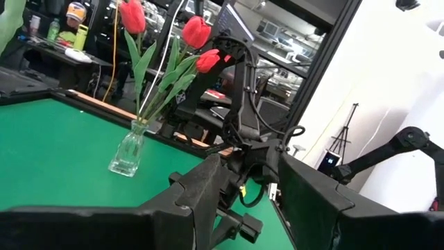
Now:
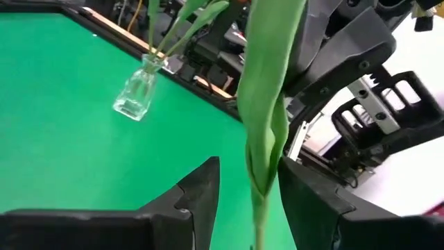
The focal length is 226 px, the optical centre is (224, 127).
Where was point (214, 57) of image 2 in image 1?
[188, 114]
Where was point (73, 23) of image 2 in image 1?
[62, 104]
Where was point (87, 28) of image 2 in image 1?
[74, 107]
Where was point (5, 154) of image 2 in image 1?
hidden
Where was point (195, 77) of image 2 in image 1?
[175, 133]
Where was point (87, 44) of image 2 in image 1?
[75, 120]
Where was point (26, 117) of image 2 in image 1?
[37, 186]
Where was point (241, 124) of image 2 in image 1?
hidden
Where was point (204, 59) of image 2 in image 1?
[180, 117]
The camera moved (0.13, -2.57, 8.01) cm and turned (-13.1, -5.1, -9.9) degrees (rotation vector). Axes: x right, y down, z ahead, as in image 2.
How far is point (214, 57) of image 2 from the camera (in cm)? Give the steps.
In image 1: (188, 114)
Lens distortion: small
Without the rotation = (188, 114) rotated by (13.1, 5.1, 9.9) degrees = (215, 57)
Shift in x = 215 - 214 = 1 px, too small to triangulate
Depth ≈ 60.1 cm
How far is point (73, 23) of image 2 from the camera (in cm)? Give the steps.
In image 1: (62, 104)
Lens distortion: small
Without the rotation = (62, 104) rotated by (13.1, 5.1, 9.9) degrees = (92, 26)
Shift in x = 92 - 73 = 19 px
Pixels from centre = 92 - 224 = -132 px
Depth = (focal length · move right - pixels from centre · move ahead) / shift = (226 · 0.13 - (-132) · 8.01) / 19 = (29.38 - (-1057.32)) / 19 = 1086.7 / 19 = 57.2 cm
